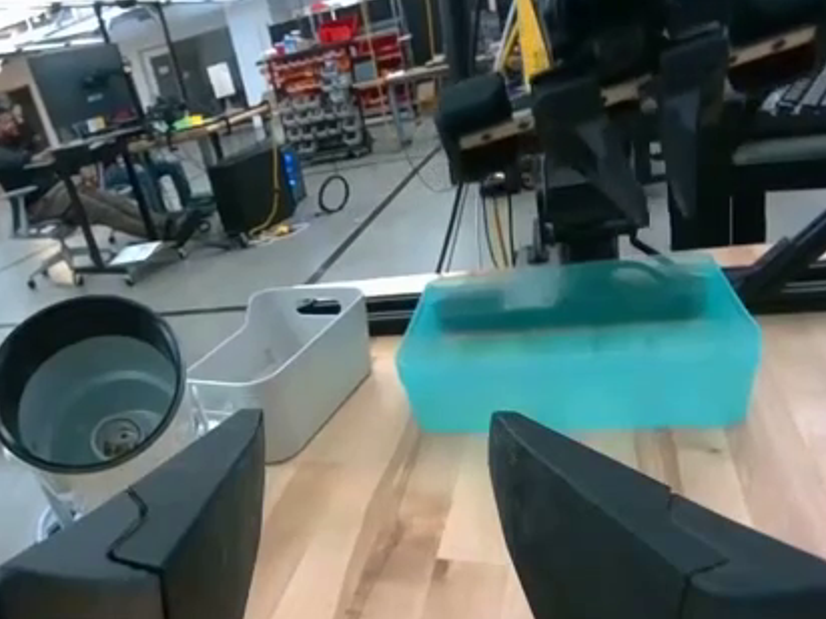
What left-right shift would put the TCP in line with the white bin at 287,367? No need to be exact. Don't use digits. four centimetres to the left
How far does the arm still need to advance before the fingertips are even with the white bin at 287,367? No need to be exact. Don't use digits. thirty-nine centimetres
